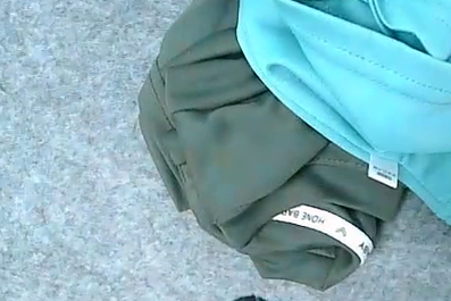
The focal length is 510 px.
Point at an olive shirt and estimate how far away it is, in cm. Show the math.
Location: (253, 167)
Edges: (163, 40), (350, 271)
Size in the image = √((350 - 163)² + (271 - 40)²) = 297 px
Actual size ≈ 14.4 cm
Distance = focal length · actual size / size in the image = 510 · 14.4 / 297 = 24.7 cm
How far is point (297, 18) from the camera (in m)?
0.192
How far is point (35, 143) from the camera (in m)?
0.277
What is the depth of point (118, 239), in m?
0.277
